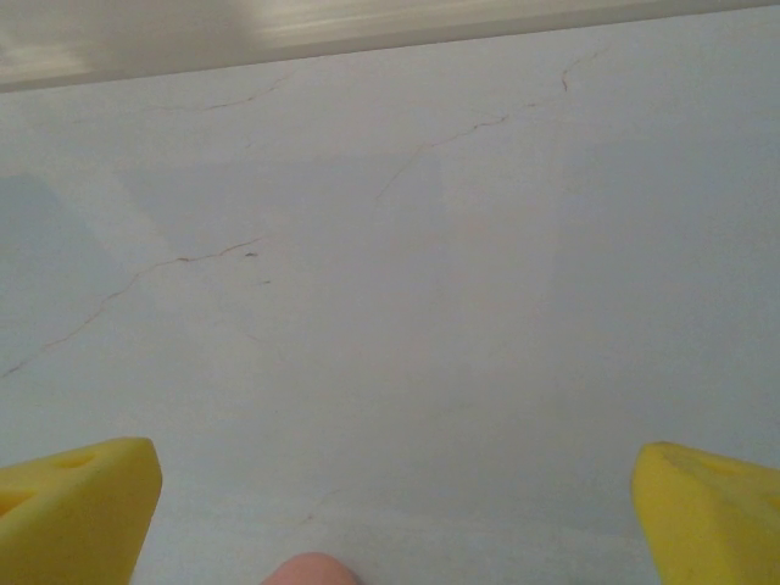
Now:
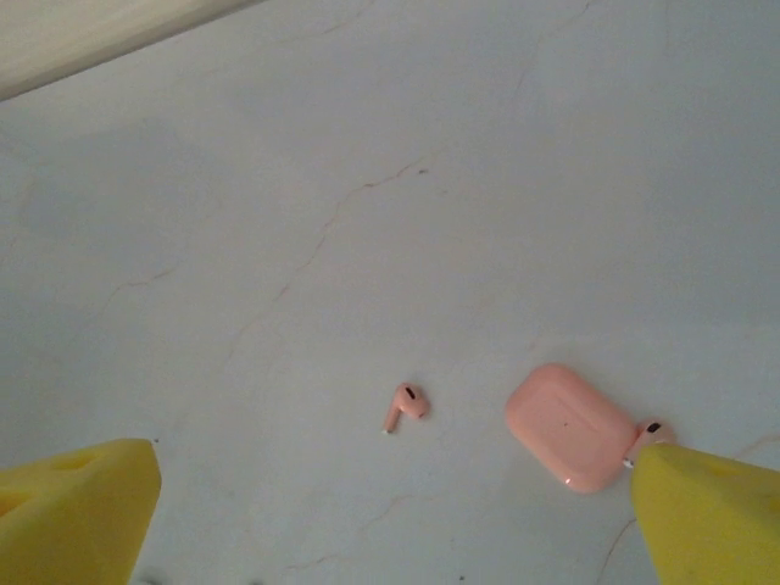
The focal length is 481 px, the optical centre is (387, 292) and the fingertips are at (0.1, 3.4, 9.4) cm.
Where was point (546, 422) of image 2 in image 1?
out of view
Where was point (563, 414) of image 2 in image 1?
out of view
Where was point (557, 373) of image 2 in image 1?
[322, 574]
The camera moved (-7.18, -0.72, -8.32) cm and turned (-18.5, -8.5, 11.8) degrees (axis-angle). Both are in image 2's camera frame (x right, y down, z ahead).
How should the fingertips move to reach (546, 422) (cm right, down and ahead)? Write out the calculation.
Same point in image 1: out of view, so can't triangulate
Depth ≈ 23.8 cm
Right of the camera = (x - centre x) × depth / focal length = (546 - 387) × 23.8 / 481 = 7.9 cm
Down from the camera = (y - centre y) × depth / focal length = (422 - 292) × 23.8 / 481 = 6.4 cm
From the fingertips = (right, down, depth) - fingertips = (7.9, 6.4, 23.8) - (0.1, 3.4, 9.4) = (7.8, 3.0, 14.4) cm
If I closed now, would that point be between the fingertips? no
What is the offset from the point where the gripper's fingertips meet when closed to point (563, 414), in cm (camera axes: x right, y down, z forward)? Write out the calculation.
Same point in image 1: out of view, so can't triangulate
Depth ≈ 23.5 cm
Right of the camera = (x - centre x) × depth / focal length = (563 - 387) × 23.5 / 481 = 8.6 cm
Down from the camera = (y - centre y) × depth / focal length = (414 - 292) × 23.5 / 481 = 6.0 cm
From the fingertips = (right, down, depth) - fingertips = (8.6, 6.0, 23.5) - (0.1, 3.4, 9.4) = (8.5, 2.6, 14.1) cm
If I closed now, would that point be between the fingertips? no
